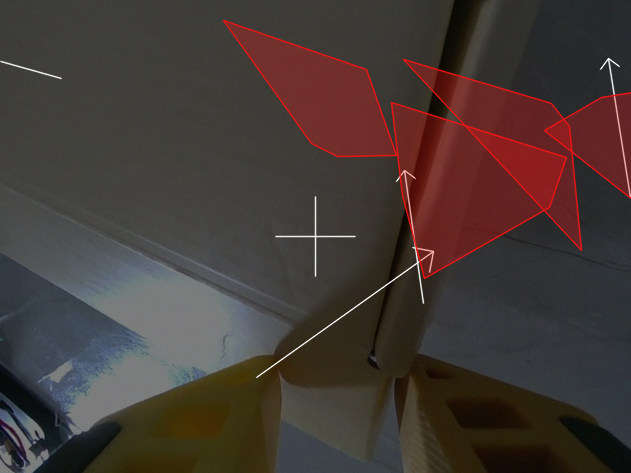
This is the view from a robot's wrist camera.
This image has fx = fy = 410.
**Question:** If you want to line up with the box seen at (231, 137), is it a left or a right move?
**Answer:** Left.

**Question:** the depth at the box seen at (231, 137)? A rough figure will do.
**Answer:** 0.08 m.

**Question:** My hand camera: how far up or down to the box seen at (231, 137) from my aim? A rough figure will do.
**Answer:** Up 0.05 m.

